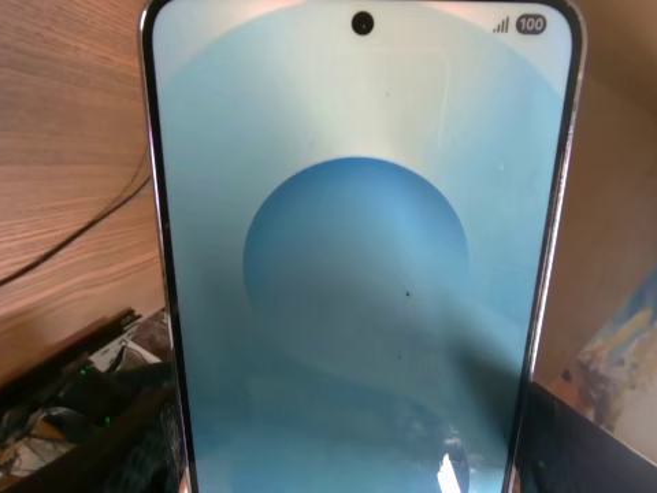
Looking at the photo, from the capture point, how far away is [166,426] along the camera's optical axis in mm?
83

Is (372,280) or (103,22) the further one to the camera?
(103,22)

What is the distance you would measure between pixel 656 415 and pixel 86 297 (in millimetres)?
2445

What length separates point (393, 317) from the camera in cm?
7.7

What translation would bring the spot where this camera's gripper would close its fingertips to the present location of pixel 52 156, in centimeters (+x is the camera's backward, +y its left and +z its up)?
(-23.6, 20.4, 9.9)

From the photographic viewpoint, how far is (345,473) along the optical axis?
0.088m

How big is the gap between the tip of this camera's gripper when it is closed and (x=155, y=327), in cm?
71.5

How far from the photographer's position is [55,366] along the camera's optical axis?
529 millimetres

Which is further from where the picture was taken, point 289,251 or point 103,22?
point 103,22

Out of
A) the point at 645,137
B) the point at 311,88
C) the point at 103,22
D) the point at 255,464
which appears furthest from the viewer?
the point at 645,137

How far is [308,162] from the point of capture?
6.9 centimetres

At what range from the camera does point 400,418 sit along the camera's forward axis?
8.3 cm

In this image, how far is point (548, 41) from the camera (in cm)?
6.1

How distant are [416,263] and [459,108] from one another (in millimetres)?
25

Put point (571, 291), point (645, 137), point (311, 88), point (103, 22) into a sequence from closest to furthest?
point (311, 88), point (103, 22), point (645, 137), point (571, 291)

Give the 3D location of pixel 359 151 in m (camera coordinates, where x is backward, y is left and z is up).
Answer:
(-0.068, -0.005, 0.015)

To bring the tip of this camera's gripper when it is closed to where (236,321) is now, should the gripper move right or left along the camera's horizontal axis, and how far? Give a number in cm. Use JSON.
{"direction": "left", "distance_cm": 2.0}

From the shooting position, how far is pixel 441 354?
0.256ft

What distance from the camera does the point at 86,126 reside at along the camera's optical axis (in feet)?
1.131

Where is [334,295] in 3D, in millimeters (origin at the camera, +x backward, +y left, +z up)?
(-76, -1, -8)

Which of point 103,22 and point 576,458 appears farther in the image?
point 103,22

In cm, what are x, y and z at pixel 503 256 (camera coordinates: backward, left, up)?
(-7.2, -2.9, -0.2)

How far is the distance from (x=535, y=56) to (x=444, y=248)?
0.031 metres

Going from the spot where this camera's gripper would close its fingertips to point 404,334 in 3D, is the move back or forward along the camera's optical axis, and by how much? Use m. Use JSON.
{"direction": "back", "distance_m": 0.017}

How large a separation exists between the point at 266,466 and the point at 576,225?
962 millimetres

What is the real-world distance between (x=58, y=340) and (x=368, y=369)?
54.3cm

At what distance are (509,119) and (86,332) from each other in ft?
2.031
